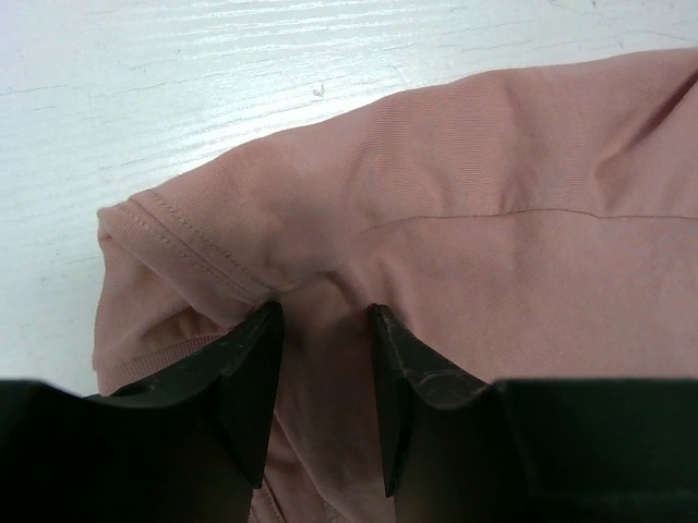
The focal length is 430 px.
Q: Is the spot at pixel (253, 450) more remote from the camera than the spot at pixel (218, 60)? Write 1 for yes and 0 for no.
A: 0
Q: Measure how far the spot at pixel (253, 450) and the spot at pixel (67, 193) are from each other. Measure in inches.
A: 4.1 in
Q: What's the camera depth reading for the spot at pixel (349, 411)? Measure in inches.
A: 5.9 in
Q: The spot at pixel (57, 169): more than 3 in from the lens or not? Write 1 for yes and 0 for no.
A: 1
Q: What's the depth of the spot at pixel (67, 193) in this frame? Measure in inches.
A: 5.6 in
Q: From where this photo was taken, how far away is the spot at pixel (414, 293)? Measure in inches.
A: 5.8 in
